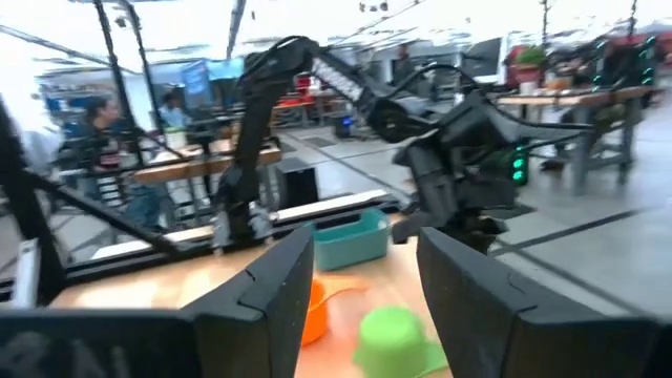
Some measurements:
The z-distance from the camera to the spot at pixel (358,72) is 1.6 ft.
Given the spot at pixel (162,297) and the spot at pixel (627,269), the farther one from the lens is the spot at pixel (627,269).
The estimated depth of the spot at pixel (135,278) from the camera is 2.1 ft.
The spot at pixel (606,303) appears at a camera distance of 5.5 ft.
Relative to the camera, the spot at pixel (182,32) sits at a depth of 13.7 ft.
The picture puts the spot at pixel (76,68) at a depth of 12.2 ft.
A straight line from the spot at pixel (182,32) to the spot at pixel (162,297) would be 14.7 ft long.
